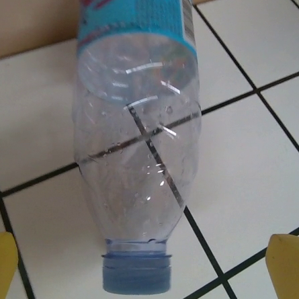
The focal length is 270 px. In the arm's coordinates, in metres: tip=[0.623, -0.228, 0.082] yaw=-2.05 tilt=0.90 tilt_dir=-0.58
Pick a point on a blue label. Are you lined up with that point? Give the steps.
Blue label: at (125, 17)
Going straight down, the gripper lands at: (126, 257)
Gap right in the image ≈ -0.008 m
Gap up in the image ≈ 0.103 m
Image right, in the arm's axes = (cos(yaw), sin(yaw)) = (cos(-2.05), sin(-2.05)) = (-0.461, -0.887)
Image up, in the arm's axes = (-sin(yaw), cos(yaw)) = (0.887, -0.461)
Move = gap right · image right + gap up · image up = -0.008 · (-0.461, -0.887) + 0.103 · (0.887, -0.461) = (0.095, -0.040) m
Goal = tip + move = (0.623, -0.228) + (0.095, -0.040) = (0.718, -0.268) m
Distance to move = √(0.095² + (-0.040)²) = 0.103 m
Lined up (within 0.02 m)? 0.103 ≥ 0.02, so no
